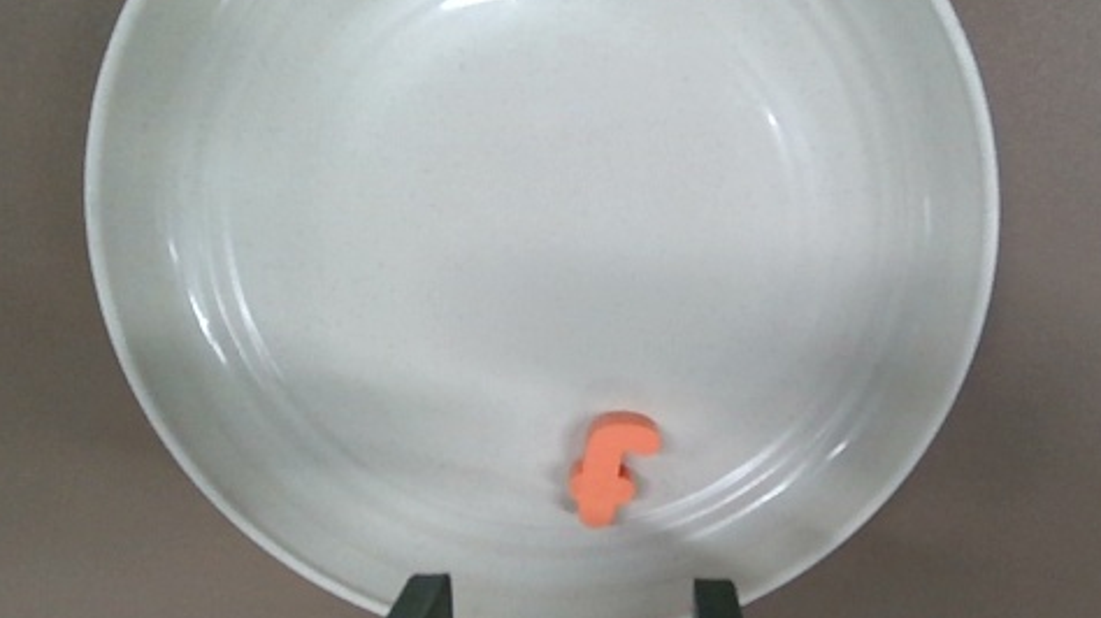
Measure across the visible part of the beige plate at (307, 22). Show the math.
True size ~ 19.7 cm
Edges: (103, 69), (982, 326)
Size in pixels = sqrt((982 - 103)**2 + (326 - 69)**2) = 916 px
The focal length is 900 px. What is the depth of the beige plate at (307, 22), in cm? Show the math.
Depth = focal length * true size / size in pixels = 900 * 19.7 / 916 = 19.4 cm
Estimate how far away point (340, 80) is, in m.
0.20
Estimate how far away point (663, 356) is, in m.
0.23
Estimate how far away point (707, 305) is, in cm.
22.2
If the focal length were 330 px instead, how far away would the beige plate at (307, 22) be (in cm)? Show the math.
Depth = focal length * true size / size in pixels = 330 * 19.7 / 916 = 7.1 cm
